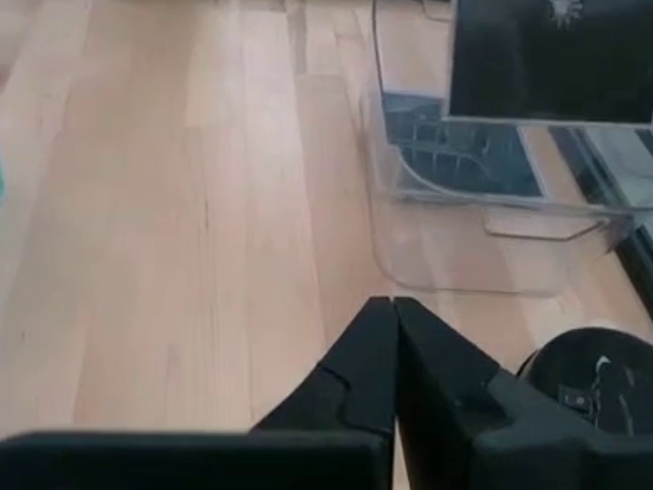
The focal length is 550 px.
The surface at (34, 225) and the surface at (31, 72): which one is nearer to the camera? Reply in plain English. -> Of the two, the surface at (34, 225) and the surface at (31, 72), the one nearest the camera is the surface at (34, 225).
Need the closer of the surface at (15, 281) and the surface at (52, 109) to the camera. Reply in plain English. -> Of the surface at (15, 281) and the surface at (52, 109), nearest the camera position is the surface at (15, 281).
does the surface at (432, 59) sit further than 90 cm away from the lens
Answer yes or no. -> no
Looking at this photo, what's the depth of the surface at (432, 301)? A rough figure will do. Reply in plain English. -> The distance between the lens and the surface at (432, 301) is 37 cm.
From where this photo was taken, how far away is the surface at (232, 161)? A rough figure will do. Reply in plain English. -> The surface at (232, 161) appears at a camera distance of 42 cm.
